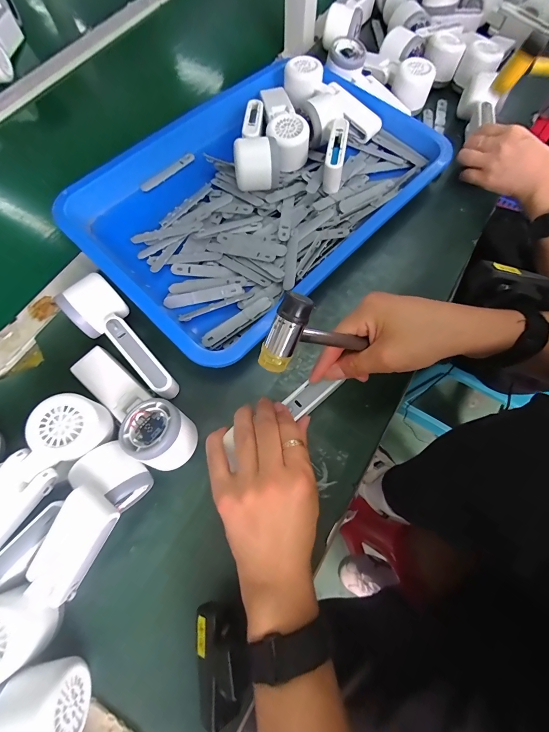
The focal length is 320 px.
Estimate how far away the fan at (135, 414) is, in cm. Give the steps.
Edges: (73, 365), (189, 459)
Physical span ≈ 15.4 cm
Span in pixels = √((189 − 73)² + (459 − 365)²) = 149 px
Distance = focal length × physical span ÷ span in pixels = 320 × 15.4 ÷ 149 = 33.1 cm
